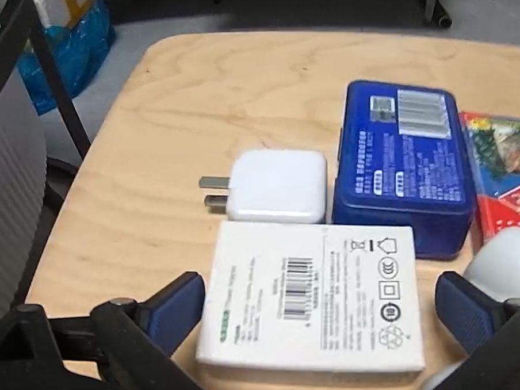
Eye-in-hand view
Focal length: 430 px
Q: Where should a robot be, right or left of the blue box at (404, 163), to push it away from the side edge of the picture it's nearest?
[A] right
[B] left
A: [A] right
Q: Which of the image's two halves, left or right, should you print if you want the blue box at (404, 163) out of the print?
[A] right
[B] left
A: [B] left
